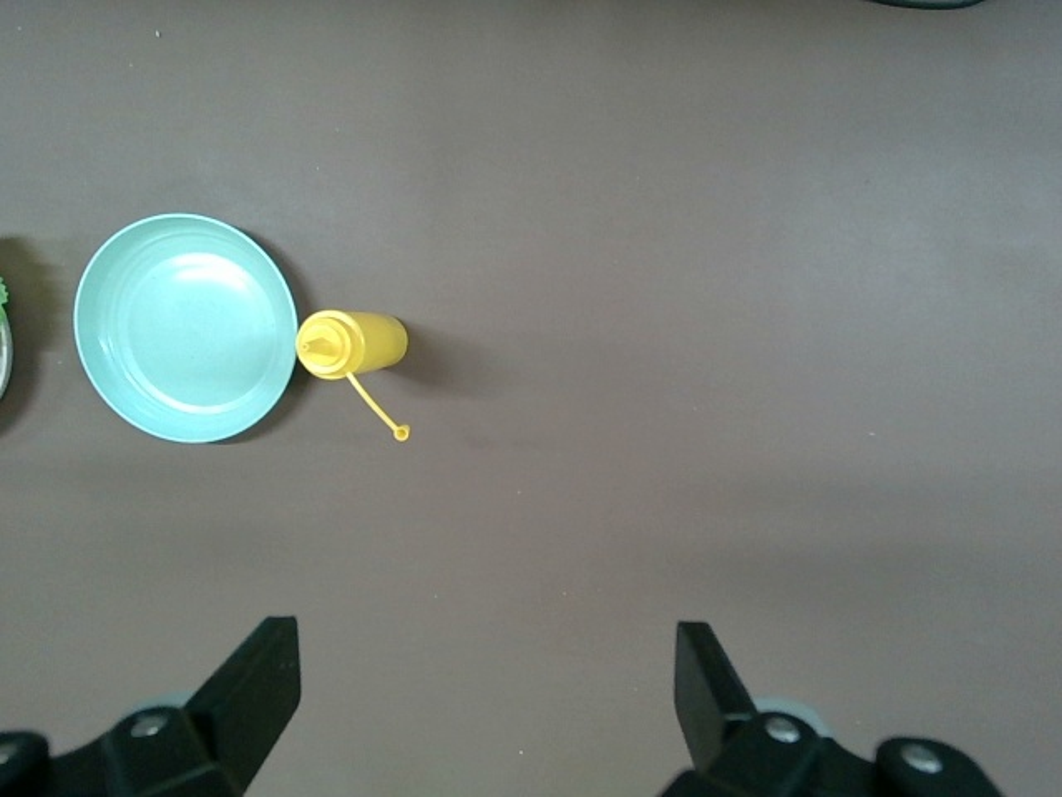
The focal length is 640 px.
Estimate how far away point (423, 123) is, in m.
0.552
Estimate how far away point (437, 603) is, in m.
0.608
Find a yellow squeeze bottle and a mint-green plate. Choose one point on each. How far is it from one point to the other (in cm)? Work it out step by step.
Yellow squeeze bottle: at (357, 344), depth ≈ 43.7 cm
Mint-green plate: at (186, 324), depth ≈ 57.5 cm
Difference across the image ≈ 19.6 cm
Depth difference = 57.5 - 43.7 = 13.8 cm
Total distance = sqrt(difference across the image^2 + depth difference^2) = sqrt(19.6^2 + 13.8^2) = 24.0 cm
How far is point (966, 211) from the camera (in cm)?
54.7
